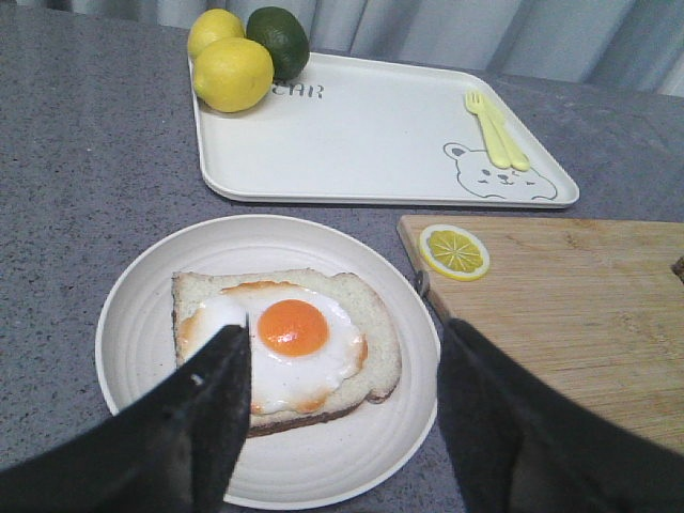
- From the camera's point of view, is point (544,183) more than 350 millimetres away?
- Yes.
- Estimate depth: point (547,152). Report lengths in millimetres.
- Approximately 579 millimetres.
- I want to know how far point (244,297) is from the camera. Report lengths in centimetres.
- Approximately 32.0 centimetres.
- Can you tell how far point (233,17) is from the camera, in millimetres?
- Approximately 536 millimetres.
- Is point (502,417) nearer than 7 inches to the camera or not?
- Yes.
